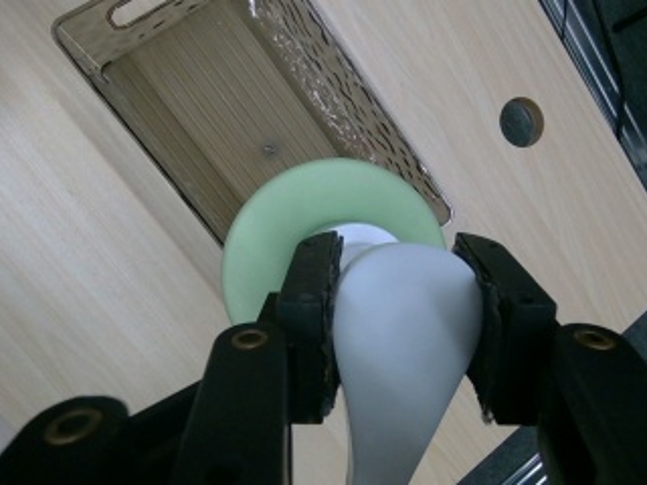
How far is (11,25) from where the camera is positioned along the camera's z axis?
354mm

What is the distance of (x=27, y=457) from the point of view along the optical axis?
0.054m

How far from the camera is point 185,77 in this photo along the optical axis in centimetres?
37.2

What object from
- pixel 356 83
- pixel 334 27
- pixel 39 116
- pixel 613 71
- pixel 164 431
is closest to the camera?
pixel 164 431

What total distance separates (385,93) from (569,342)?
0.365m

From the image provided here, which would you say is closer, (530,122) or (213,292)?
(213,292)

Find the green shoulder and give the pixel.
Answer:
[275, 221]

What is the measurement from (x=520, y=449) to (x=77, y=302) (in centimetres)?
119.2

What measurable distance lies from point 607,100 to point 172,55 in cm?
122.2

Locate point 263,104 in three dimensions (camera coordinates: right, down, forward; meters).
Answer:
(-0.050, -0.119, 0.383)

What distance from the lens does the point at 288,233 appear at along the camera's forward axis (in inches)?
6.32

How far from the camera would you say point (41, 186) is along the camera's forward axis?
360 millimetres

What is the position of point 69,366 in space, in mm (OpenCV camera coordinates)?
(-202, 100, 368)

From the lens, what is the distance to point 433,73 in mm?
405

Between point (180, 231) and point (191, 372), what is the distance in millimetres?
120

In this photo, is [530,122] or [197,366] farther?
[530,122]

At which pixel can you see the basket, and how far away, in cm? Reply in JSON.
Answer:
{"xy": [182, 100], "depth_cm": 37.3}

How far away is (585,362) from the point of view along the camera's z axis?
61 mm

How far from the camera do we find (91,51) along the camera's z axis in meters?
0.336
